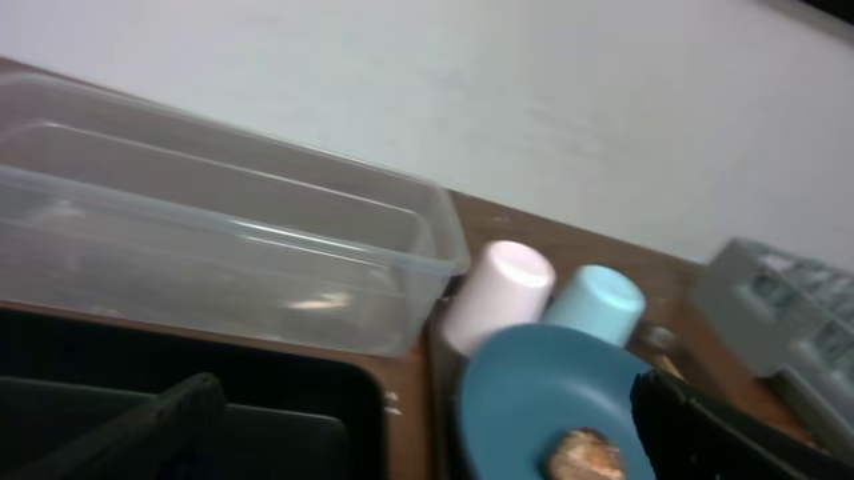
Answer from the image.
> Does the light-blue cup span more than 30 millimetres in width? Reply YES or NO.
YES.
> Should the light-blue cup go left or right if it is to be horizontally centred in this photo?
left
